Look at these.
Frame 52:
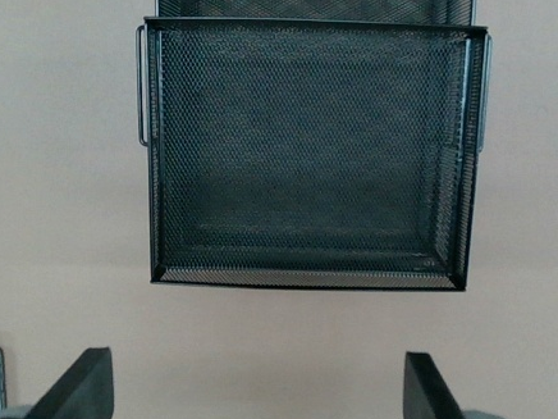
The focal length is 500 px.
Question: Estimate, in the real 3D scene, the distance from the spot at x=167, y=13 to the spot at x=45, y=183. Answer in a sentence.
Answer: That's roughly 249 mm.

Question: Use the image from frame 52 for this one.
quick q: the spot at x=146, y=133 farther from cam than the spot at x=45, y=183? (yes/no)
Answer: no

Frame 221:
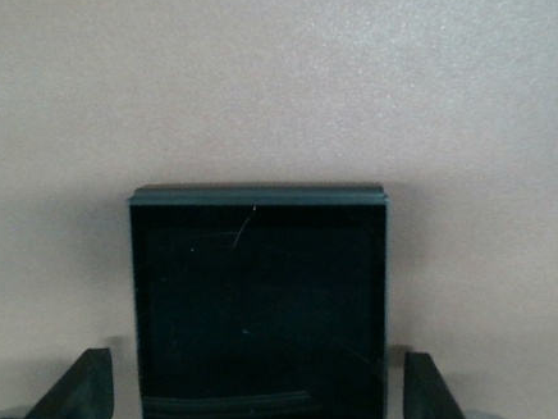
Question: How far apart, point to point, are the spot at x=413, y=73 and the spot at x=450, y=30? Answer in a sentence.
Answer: My estimate is 16 mm.

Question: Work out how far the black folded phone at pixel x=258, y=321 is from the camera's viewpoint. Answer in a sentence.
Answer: It's about 141 mm away.

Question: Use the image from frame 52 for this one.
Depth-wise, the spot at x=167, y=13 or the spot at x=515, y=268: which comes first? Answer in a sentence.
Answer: The spot at x=167, y=13 is nearer.

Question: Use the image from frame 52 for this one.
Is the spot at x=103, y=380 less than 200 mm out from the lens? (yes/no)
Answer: yes

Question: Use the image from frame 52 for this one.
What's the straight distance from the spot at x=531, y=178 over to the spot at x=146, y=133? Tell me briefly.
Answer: 397 mm

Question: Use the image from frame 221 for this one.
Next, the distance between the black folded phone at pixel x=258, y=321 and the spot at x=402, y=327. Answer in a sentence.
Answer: That's roughly 45 mm.

